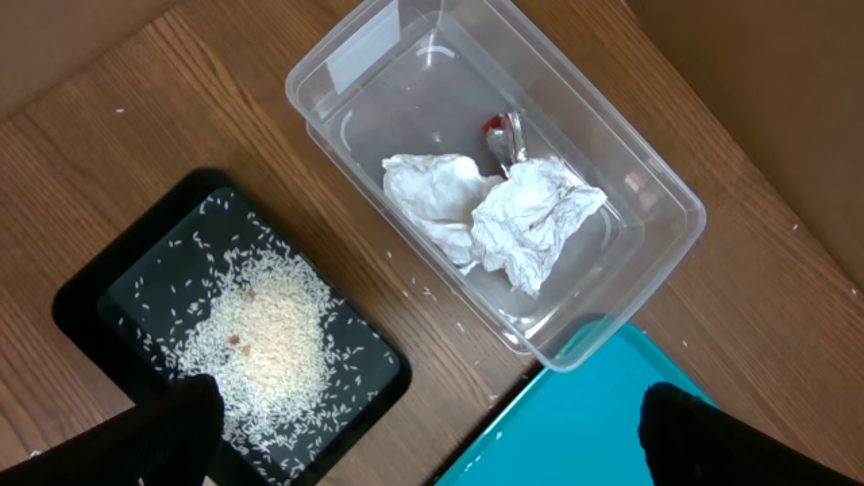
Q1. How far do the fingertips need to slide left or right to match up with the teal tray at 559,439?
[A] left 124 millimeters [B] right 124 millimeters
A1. B

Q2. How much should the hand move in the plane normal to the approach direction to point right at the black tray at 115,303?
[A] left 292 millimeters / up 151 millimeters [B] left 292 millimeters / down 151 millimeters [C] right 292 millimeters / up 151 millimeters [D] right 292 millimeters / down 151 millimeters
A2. B

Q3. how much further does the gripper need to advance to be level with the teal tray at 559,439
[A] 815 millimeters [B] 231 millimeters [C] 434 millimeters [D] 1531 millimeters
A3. B

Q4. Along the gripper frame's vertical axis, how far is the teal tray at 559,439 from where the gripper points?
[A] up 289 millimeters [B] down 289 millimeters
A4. B

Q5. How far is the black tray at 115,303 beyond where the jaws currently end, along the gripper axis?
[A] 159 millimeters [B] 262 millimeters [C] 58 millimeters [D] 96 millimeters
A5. B

